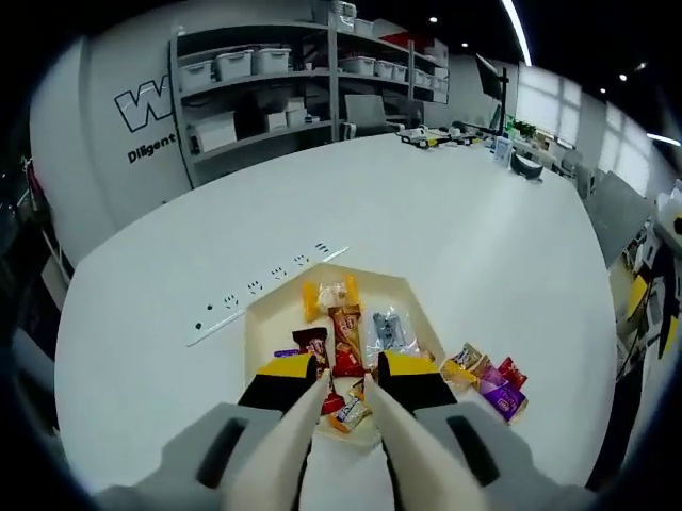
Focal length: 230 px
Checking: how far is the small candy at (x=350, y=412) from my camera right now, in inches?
About 7 inches.
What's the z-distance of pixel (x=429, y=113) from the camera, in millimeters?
About 2375 millimeters.
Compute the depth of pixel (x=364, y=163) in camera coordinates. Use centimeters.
About 71 centimeters.
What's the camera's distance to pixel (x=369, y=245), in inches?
About 15 inches.
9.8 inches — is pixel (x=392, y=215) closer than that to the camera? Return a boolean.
False
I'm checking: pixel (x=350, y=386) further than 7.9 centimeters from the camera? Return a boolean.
True
